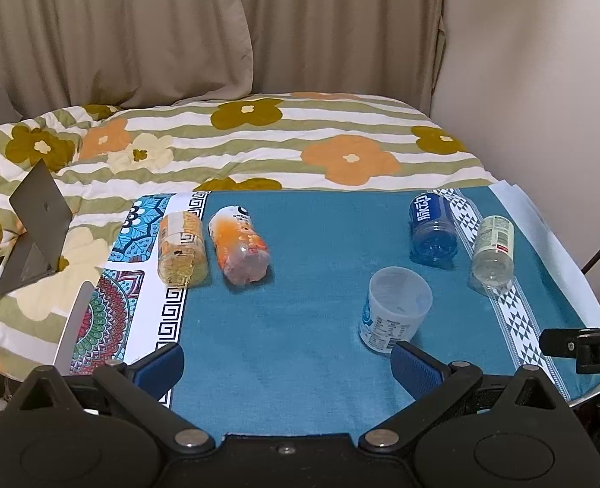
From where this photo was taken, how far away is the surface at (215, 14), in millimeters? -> Approximately 1054 millimeters
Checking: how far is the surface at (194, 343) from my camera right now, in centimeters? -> Approximately 32.5 centimeters
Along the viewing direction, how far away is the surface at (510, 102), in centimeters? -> Approximately 91.1 centimeters
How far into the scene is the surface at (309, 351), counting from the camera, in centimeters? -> Approximately 32.7 centimeters
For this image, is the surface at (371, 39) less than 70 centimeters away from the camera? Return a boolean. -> False
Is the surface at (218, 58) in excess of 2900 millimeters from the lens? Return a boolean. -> False
